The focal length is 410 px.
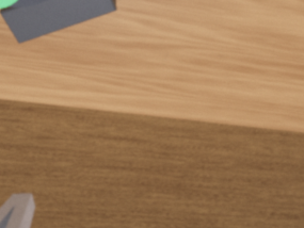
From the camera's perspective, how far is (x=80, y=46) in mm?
347

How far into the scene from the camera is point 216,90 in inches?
15.29

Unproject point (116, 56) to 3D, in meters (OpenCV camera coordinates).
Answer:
(-0.030, -0.049, 0.356)

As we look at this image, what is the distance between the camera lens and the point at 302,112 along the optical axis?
416 mm

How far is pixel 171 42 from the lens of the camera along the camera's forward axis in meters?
0.352

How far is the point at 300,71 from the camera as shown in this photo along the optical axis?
0.383m

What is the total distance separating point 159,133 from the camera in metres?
1.485

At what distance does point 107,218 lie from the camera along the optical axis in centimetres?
177.0

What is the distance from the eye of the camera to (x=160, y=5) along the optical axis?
1.082ft

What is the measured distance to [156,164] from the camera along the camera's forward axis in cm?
158.6
